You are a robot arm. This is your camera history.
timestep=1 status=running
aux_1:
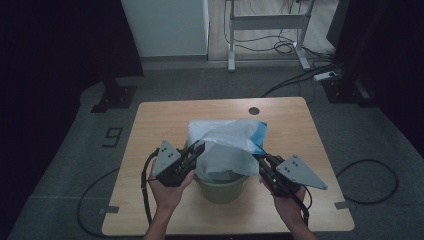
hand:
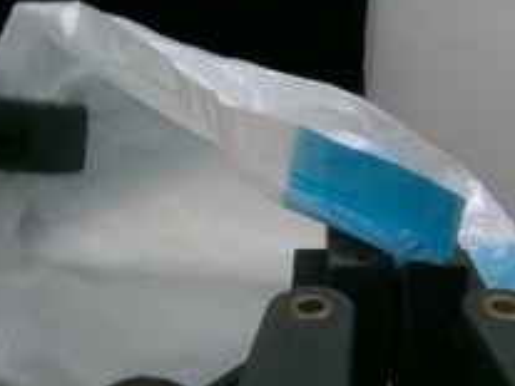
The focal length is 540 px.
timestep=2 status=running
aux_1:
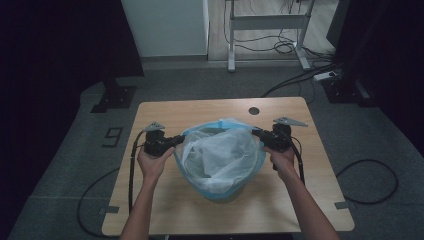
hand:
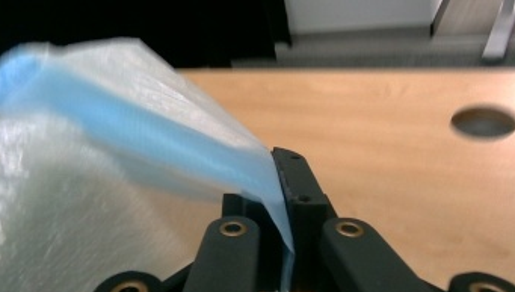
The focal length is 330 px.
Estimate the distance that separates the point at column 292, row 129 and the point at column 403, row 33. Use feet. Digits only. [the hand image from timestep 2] 4.9
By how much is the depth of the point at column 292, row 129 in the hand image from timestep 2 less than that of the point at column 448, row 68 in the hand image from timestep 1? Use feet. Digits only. 4.5
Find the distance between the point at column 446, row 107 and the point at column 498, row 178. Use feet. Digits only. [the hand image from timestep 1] 1.0
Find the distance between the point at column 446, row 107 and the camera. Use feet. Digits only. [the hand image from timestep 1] 5.9
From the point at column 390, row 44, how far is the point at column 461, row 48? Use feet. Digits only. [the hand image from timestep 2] 1.0
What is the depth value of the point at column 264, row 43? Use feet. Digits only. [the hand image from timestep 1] 5.2
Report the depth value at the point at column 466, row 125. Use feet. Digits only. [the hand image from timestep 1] 5.8
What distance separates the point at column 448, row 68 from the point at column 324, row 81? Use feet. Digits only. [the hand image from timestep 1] 1.6
